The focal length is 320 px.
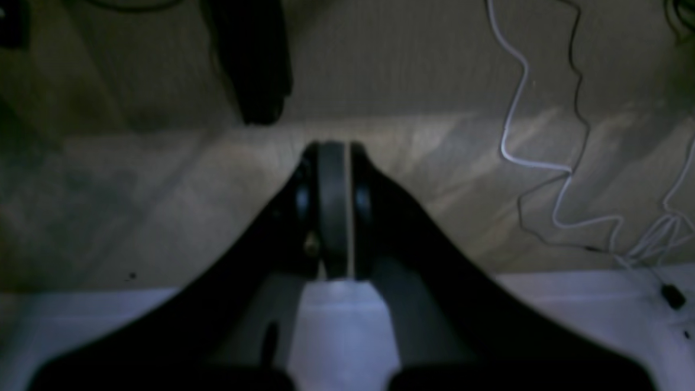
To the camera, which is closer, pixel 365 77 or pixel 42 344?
pixel 365 77

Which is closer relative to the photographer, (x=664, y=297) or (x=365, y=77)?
(x=365, y=77)

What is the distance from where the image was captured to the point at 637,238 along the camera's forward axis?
1.086 m

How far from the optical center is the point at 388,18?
23.31 inches

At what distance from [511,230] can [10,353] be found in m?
1.648

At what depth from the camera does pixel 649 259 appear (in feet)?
3.864

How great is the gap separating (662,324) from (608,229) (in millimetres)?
382

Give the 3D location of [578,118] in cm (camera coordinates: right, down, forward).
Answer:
(54.2, -18.2, 76.0)

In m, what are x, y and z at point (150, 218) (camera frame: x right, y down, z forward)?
(-0.549, 0.064, 0.897)

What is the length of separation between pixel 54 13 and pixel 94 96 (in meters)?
0.158

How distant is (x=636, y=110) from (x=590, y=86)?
0.157 meters

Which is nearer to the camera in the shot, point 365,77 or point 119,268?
point 365,77

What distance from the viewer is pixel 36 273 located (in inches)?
40.61

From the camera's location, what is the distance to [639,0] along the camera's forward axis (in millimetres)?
595

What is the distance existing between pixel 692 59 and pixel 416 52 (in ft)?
1.960

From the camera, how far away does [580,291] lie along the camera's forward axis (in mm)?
1157

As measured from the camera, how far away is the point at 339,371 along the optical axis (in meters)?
1.010

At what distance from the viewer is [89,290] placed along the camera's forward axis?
1.108 m

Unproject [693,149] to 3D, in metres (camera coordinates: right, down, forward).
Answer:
(0.912, -0.120, 0.846)

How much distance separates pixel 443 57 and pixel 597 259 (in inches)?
39.25

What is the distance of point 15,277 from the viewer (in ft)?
3.407
